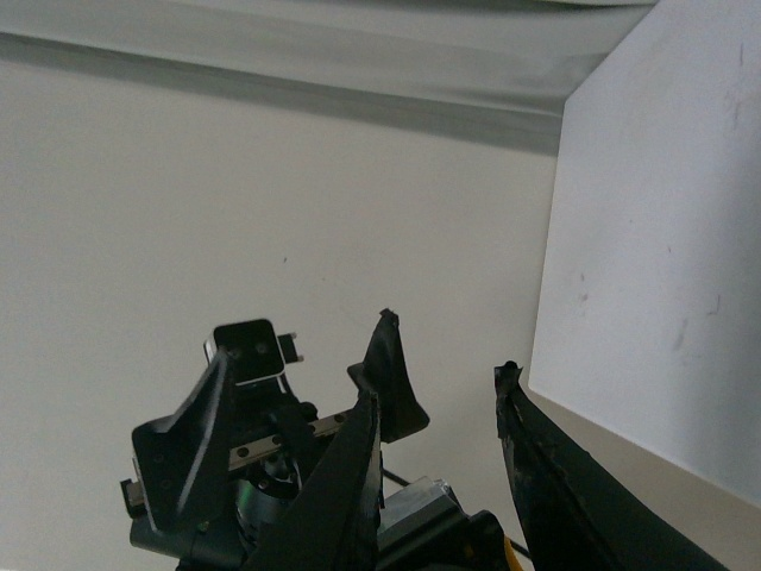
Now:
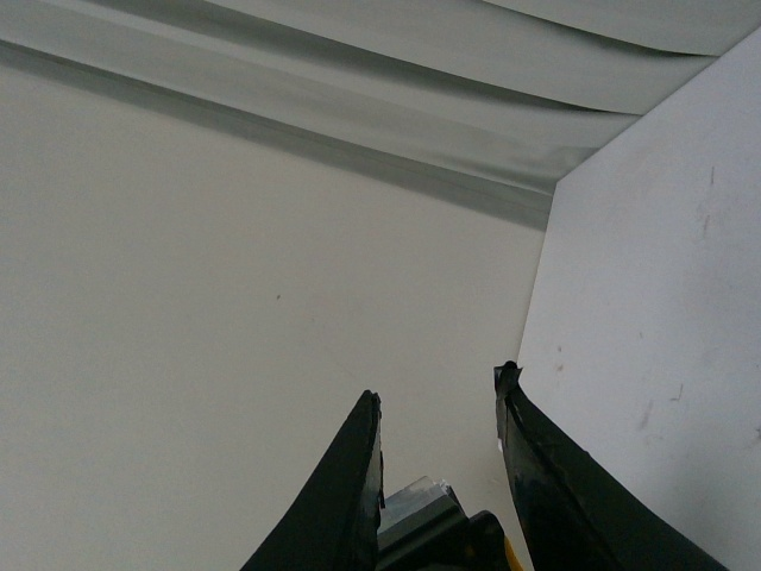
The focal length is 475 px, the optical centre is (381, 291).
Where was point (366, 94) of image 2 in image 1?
[346, 27]
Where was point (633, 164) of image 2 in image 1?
[648, 63]
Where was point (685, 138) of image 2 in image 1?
[707, 19]
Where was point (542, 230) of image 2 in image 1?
[554, 155]
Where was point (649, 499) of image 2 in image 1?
[690, 422]
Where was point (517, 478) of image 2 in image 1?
on the gripper
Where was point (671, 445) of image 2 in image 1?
[710, 363]
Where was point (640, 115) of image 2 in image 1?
[652, 4]
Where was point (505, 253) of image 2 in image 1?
[517, 185]
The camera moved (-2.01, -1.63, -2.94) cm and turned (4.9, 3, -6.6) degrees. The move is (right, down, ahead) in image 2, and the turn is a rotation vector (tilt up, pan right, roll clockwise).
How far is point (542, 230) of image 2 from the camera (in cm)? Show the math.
Same point in image 1: (554, 155)
Lens distortion: small
With the camera's turn undone = (554, 155) rotated by (-4.9, -3, 6.6) degrees = (535, 218)
Parallax in y = 218 − 230 = -12 px
Pixels from centre = 218 − 291 = -73 px
Depth = (focal length × move down − pixels from centre × move ahead) ÷ parallax = (475 × (-1.63) − (-73) × (-2.94)) ÷ (-12) = (-774.25 − 214.62) ÷ (-12) = -988.87 ÷ (-12) = 82.4 cm
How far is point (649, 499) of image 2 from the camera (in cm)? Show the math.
Same point in image 1: (690, 422)
Lens distortion: small
With the camera's turn undone = (690, 422) rotated by (-4.9, -3, 6.6) degrees = (645, 496)
Parallax in x = 645 − 649 = -4 px, too small to triangulate
Estimated depth ≈ 41.1 cm
